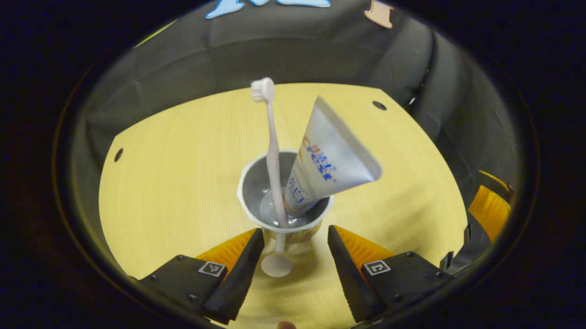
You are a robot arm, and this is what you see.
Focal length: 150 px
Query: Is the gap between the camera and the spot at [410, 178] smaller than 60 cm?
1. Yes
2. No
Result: 1
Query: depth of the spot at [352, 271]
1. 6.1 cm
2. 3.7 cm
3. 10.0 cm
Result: 1
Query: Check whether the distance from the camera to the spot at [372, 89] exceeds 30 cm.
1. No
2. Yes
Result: 2
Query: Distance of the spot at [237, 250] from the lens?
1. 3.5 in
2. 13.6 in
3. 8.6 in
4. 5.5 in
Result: 1
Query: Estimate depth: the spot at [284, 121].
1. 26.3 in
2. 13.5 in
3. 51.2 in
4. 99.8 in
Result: 2
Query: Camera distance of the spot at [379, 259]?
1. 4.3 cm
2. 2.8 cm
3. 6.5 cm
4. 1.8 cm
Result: 3
